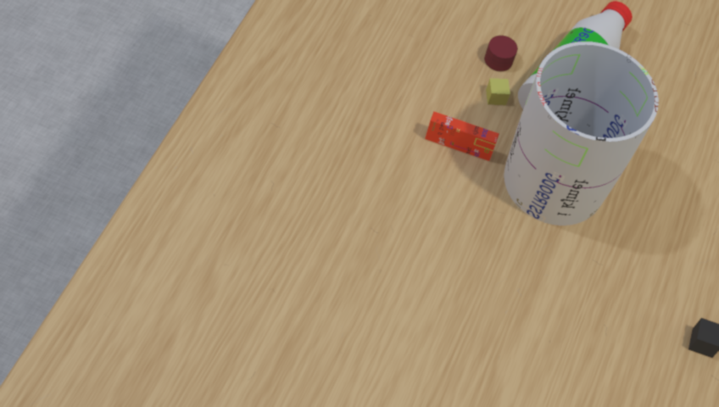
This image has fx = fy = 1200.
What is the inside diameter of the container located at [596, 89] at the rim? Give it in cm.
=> 9.9
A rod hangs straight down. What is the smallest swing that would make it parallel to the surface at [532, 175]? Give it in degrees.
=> 2
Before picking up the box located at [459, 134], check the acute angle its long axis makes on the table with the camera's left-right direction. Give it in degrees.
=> 18
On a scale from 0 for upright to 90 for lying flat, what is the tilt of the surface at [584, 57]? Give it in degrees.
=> 0
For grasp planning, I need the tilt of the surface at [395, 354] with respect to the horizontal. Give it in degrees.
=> 0
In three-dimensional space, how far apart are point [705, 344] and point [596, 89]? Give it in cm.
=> 24.5
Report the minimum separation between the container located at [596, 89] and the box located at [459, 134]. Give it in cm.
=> 1.4
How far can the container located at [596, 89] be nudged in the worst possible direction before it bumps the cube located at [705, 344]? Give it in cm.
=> 13.5
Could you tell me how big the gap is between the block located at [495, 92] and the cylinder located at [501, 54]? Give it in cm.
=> 2.3
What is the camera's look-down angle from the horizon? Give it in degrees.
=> 57
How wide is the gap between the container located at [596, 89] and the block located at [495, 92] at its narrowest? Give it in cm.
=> 4.6
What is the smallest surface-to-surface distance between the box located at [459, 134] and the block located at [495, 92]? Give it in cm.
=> 5.3
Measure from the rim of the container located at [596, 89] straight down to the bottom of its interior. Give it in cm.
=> 13.7
